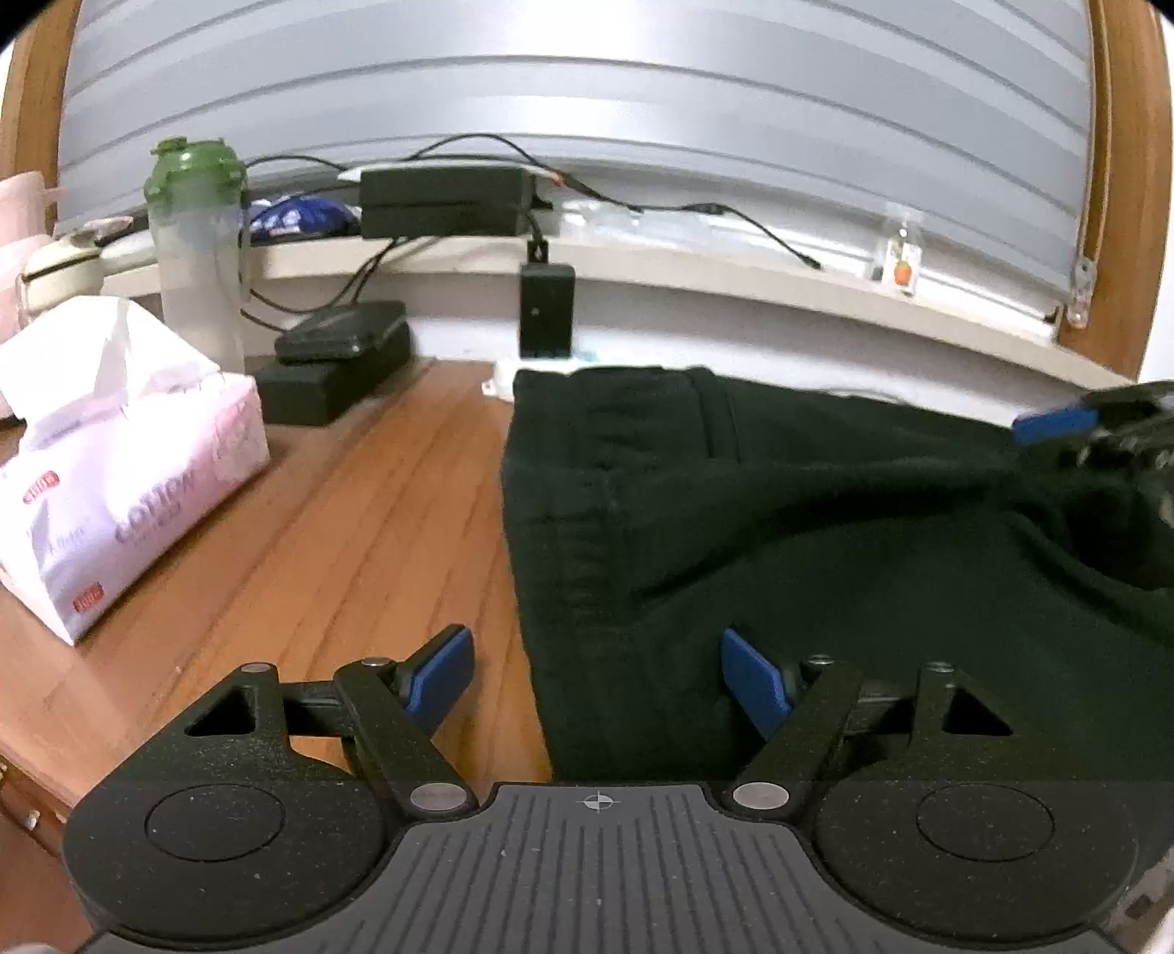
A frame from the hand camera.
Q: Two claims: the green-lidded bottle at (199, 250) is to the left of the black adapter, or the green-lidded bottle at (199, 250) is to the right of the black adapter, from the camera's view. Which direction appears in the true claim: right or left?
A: left
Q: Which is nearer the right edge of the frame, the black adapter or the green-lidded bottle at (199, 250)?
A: the black adapter
